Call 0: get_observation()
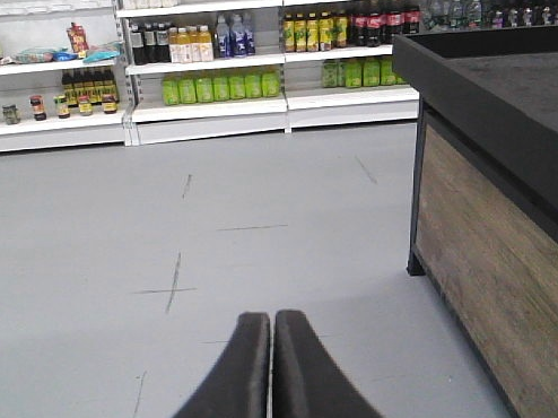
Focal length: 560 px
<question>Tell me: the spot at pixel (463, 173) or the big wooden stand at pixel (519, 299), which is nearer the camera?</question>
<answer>The big wooden stand at pixel (519, 299)</answer>
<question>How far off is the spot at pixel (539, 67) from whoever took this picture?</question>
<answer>1.45 metres</answer>
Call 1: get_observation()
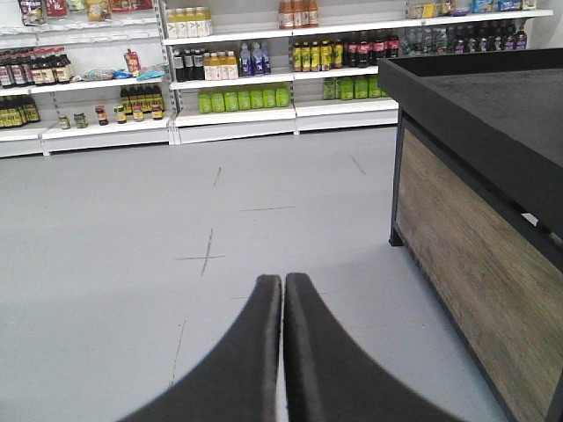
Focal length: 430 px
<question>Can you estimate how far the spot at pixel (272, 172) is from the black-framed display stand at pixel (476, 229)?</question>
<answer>1.65 metres</answer>
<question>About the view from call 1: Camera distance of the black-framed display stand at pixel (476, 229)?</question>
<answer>1.08 metres</answer>
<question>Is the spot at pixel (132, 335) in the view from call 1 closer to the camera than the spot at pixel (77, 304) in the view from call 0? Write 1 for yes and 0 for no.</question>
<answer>1</answer>
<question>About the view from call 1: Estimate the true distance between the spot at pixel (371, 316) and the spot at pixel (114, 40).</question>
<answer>2.88 metres</answer>
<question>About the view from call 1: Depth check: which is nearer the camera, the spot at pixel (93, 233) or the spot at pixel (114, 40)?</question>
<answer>The spot at pixel (93, 233)</answer>
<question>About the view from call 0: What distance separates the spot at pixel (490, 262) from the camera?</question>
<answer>1.22 metres</answer>
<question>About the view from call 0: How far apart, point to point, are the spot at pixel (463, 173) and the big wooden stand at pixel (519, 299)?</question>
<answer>0.36 metres</answer>
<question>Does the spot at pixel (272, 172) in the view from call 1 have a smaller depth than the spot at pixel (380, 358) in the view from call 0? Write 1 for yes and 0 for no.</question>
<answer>0</answer>
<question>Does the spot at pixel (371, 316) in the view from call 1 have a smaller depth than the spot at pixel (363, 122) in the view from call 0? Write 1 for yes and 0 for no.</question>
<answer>1</answer>
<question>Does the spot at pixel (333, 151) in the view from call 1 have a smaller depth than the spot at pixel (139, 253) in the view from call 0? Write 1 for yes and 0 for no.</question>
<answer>0</answer>
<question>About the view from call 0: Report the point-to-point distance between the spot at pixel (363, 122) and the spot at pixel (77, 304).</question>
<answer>2.08 metres</answer>
